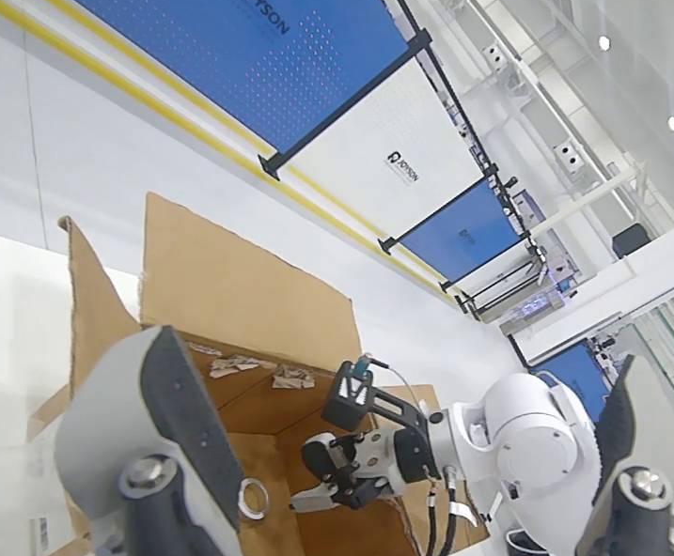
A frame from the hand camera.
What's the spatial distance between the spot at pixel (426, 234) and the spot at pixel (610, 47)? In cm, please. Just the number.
507.7
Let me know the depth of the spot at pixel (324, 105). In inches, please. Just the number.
104.3
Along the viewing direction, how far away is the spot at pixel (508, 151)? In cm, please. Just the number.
638.9
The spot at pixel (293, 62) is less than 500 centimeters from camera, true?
Yep
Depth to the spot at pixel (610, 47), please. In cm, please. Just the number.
645.5
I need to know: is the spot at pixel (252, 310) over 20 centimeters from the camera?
Yep
